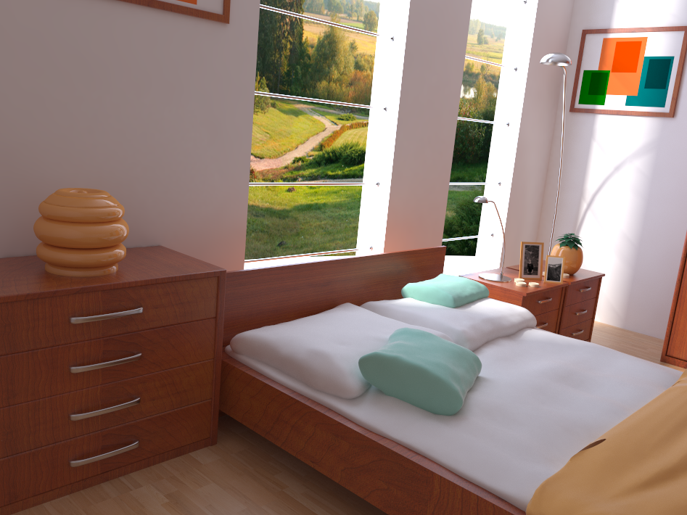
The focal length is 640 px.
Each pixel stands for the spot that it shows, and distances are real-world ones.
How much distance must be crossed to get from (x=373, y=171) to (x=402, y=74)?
50 cm

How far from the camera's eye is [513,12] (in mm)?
3991

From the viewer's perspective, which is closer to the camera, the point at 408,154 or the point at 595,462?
the point at 595,462

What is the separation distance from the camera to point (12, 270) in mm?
1848

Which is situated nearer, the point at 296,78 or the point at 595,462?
the point at 595,462

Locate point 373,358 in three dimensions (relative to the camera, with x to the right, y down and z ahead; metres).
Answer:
(0.09, 0.31, 1.94)

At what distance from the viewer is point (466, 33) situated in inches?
135

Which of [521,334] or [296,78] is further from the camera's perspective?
[296,78]

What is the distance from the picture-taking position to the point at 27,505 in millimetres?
1768

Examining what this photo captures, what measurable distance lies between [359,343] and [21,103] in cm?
131

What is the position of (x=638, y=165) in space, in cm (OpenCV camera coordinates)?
(183, -57, 400)

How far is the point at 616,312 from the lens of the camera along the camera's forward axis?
164 inches

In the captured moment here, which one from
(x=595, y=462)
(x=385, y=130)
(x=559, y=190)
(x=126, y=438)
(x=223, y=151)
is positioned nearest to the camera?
(x=595, y=462)

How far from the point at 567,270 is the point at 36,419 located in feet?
8.89

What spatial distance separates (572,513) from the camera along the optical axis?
1.40 meters

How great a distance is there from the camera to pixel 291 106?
5.20m

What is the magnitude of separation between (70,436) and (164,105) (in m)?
1.14

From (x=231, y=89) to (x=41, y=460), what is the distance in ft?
4.73

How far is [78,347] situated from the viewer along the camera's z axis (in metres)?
1.78

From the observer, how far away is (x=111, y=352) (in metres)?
1.86

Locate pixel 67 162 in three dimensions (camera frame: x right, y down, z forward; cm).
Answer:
(-89, -31, 206)

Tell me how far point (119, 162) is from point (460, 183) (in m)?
2.20

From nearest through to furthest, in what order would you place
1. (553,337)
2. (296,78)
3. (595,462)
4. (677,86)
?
(595,462), (553,337), (677,86), (296,78)
